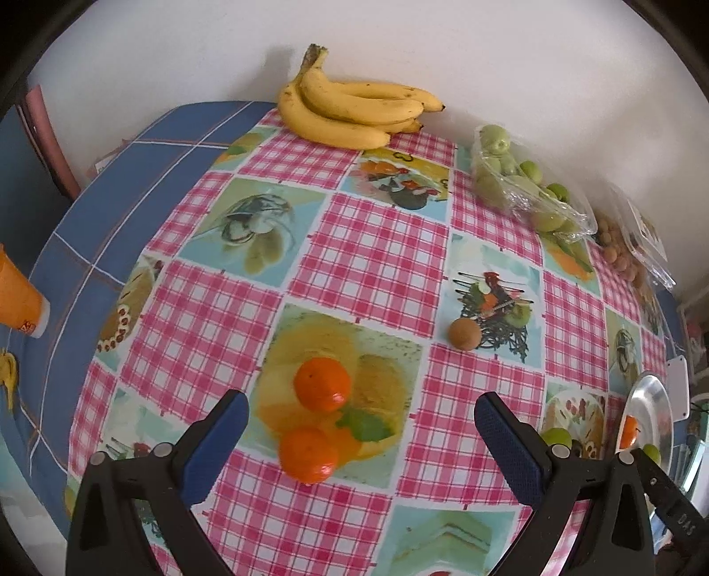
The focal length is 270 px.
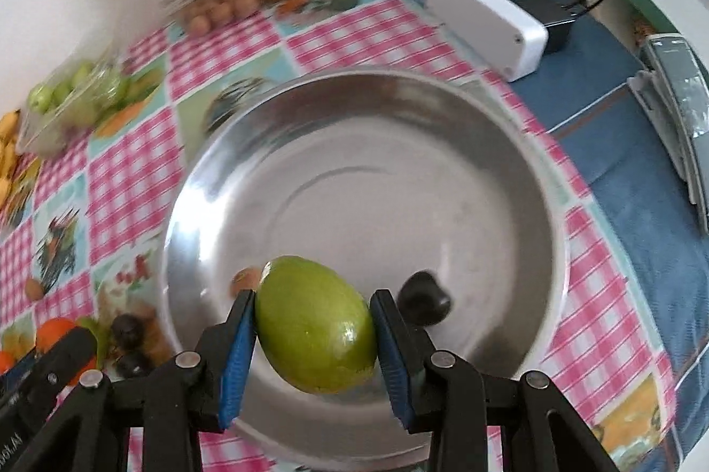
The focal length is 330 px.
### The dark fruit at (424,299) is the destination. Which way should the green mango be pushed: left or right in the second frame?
right

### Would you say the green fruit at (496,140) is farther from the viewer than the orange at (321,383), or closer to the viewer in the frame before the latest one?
farther

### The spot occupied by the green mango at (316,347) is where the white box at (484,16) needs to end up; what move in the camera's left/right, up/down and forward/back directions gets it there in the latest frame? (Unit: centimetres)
left by 12.7; down by 18.7; back by 9.2

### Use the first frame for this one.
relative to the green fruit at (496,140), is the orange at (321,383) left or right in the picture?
left

